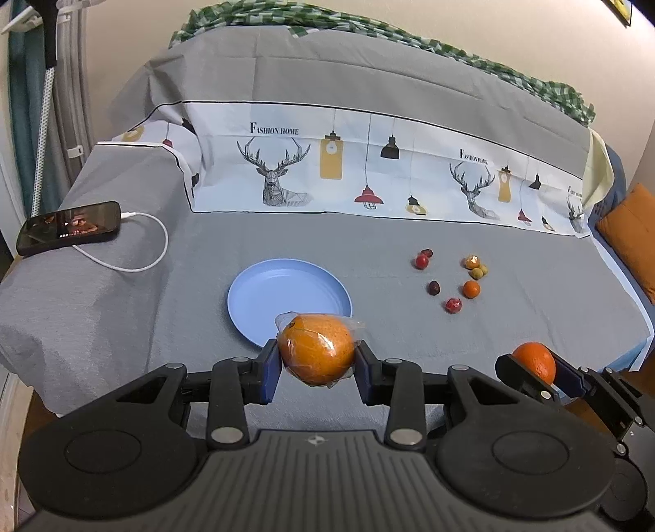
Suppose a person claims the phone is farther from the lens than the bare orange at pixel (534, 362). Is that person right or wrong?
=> right
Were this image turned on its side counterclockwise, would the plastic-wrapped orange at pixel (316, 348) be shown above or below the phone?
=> above
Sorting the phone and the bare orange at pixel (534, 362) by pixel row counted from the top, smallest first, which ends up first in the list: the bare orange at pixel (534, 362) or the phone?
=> the phone
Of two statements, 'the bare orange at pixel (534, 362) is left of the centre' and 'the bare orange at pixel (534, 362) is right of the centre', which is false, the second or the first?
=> the first
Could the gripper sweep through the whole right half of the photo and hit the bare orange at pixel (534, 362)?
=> yes
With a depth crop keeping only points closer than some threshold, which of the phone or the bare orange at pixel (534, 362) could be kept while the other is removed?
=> the bare orange
